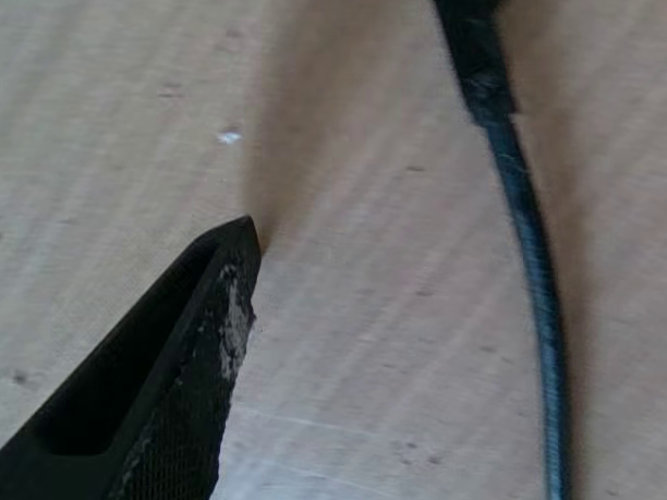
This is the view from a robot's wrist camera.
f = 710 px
1. Say the depth of the surface at <547, 181>.
A. 64mm B. 112mm
B. 112mm
2. Estimate the distance between the camera and the surface at <132, 285>.
A. 269mm B. 91mm C. 131mm D. 188mm
C. 131mm
3. What's the distance from my viewpoint to the surface at <414, 368>?
A. 87mm B. 127mm C. 184mm D. 60mm
B. 127mm
4. Can you tell how far the surface at <472, 454> is from the camera?
A. 252mm B. 130mm C. 67mm
B. 130mm
5. Estimate the camera's range to the surface at <388, 489>.
A. 136mm B. 90mm C. 60mm
A. 136mm
6. Work out how far the surface at <27, 398> is from the camera's viewpoint.
A. 80mm B. 142mm
B. 142mm
7. How much is the distance from the surface at <472, 454> to the surface at <388, 489>?
18mm
8. What's the z-distance of the surface at <452, 210> from the camera?
A. 61mm B. 222mm C. 116mm
C. 116mm
